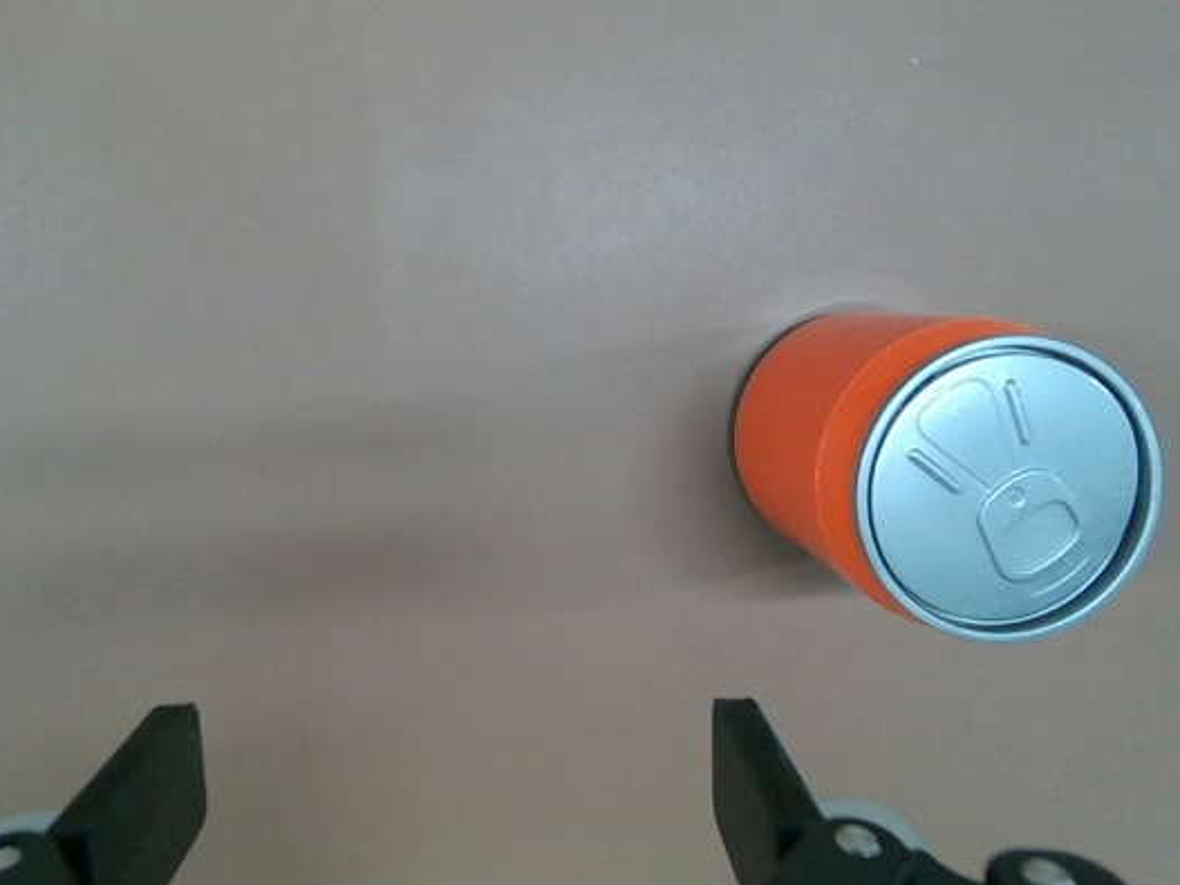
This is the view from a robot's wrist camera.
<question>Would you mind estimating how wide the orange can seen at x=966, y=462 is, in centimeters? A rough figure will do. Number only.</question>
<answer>17</answer>
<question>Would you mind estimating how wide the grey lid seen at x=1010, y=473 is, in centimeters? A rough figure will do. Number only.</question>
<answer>16</answer>
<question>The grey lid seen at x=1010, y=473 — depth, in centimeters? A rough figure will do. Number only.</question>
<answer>46</answer>
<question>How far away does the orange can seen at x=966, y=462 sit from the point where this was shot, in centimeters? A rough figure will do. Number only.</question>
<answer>46</answer>
